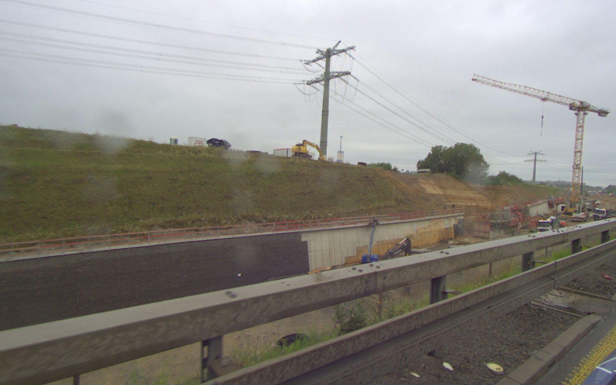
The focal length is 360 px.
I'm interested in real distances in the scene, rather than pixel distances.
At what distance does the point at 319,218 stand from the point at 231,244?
644 inches

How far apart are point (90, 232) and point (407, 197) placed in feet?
184

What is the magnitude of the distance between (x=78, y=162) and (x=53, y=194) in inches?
270

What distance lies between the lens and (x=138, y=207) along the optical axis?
41.9 metres

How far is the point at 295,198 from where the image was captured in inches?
2201

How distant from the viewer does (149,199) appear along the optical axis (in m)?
43.5

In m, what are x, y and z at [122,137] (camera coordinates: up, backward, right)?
(8.15, -55.68, -28.17)

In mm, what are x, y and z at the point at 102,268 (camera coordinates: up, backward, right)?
(-6778, -34004, -18919)

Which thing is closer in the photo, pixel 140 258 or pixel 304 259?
pixel 140 258

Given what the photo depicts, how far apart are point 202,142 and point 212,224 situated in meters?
36.9

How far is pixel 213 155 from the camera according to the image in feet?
188

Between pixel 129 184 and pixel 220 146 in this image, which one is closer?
pixel 129 184

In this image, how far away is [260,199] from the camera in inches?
2041

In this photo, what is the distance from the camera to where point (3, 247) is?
3189cm

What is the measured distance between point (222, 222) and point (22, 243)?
18.9 meters

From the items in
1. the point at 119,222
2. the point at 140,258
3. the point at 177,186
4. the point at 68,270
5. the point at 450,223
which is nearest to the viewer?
the point at 68,270

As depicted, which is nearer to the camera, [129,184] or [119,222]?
[119,222]

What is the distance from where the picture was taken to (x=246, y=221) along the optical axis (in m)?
47.4

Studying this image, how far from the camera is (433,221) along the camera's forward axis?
224 ft

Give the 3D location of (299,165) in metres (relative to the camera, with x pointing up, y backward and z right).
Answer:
(4.69, -65.72, -1.55)

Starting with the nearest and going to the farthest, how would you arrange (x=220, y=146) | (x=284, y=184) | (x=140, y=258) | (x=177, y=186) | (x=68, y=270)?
1. (x=68, y=270)
2. (x=140, y=258)
3. (x=177, y=186)
4. (x=284, y=184)
5. (x=220, y=146)

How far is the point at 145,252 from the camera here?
36241 mm

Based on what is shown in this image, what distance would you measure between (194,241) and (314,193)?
81.9 feet
